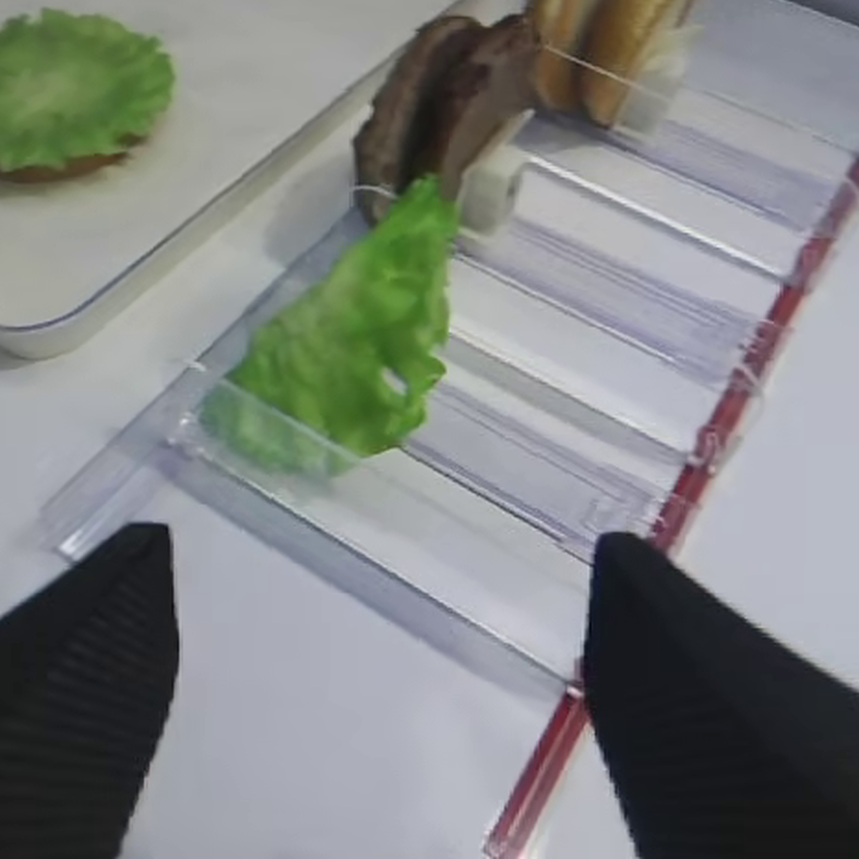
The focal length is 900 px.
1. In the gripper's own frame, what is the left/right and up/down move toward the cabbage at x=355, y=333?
0.011m to the left and 0.022m down.
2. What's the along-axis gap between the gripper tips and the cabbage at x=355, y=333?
0.172m.
